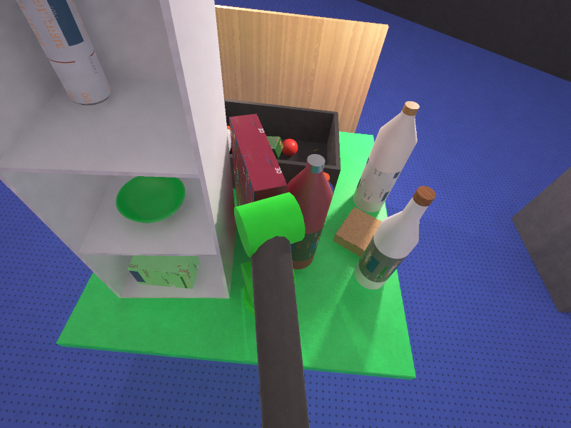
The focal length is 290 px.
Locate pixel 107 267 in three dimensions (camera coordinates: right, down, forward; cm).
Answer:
(-34.5, 10.4, 56.4)

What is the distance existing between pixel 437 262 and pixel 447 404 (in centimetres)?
62.2

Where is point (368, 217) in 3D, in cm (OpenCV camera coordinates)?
(22.1, 0.9, 77.5)

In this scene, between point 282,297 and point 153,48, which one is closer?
point 282,297

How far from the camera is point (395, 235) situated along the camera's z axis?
0.532 meters

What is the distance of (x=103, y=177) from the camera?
1.776 feet

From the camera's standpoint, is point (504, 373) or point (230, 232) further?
point (504, 373)

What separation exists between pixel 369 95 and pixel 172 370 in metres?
2.324

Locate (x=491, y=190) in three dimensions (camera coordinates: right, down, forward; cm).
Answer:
(128.8, -15.0, 182.0)

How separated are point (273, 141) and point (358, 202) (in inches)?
11.79

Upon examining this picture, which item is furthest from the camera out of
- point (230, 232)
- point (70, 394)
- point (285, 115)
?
point (70, 394)

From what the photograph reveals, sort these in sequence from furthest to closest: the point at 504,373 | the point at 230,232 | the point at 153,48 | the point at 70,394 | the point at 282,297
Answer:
the point at 504,373, the point at 70,394, the point at 230,232, the point at 153,48, the point at 282,297

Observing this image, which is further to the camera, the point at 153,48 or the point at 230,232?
the point at 230,232

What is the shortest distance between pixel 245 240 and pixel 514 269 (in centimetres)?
163.0

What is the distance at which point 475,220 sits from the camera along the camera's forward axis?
1.657 meters

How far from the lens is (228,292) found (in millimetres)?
626

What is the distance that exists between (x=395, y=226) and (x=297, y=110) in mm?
534

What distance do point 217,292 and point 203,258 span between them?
3.72 inches

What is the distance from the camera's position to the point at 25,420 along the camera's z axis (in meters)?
0.973

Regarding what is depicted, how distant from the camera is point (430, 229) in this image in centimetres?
159.4

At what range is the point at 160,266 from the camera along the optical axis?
593 millimetres

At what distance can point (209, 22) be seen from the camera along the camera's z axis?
34.7 cm

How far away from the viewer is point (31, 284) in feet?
4.091
